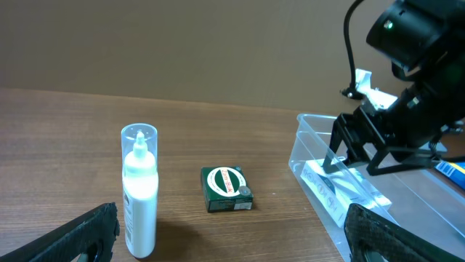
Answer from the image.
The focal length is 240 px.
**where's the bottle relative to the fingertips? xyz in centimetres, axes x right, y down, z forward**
(-7.9, -3.0, 10.5)

